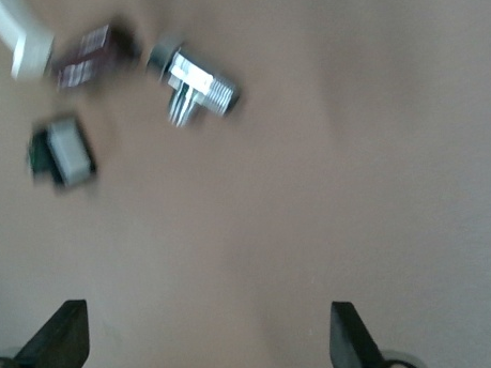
To move the dark ribbed block seen at column 82, row 55 toward the middle of the image, do I slide it right or left? Answer in JSON.
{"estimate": "right"}

If the camera pans left, will the dark ribbed block seen at column 82, row 55 drift toward the middle of the frame? Answer in JSON.
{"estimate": "yes"}

If the image is cropped to the columns between its left edge and the white cap seen at column 62, row 151's center, is the metal fitting seen at column 197, row 89's center inside the crop? Answer in JSON.
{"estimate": "no"}

If a strip of tape covers one side edge of the picture far enough to hide the white cap seen at column 62, row 151 but not the metal fitting seen at column 197, row 89, which edge is it on: left or right? Answer in JSON.
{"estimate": "left"}

